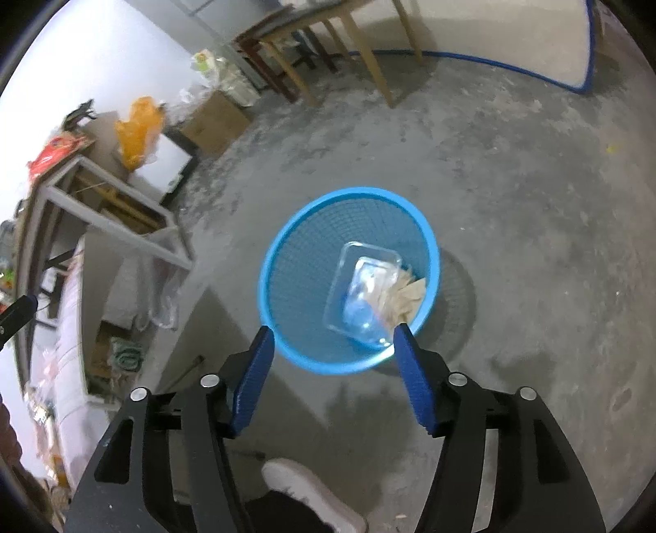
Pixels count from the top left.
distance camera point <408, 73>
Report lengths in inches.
29.7 inches, roughly.
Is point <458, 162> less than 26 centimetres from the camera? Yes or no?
no
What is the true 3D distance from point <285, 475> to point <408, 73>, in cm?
It's about 130.0 centimetres.
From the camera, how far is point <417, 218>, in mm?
294 millimetres.
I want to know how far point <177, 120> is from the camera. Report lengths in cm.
Point <177, 120> sits about 107.2 centimetres away.
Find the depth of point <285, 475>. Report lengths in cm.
Its depth is about 35.6 centimetres.
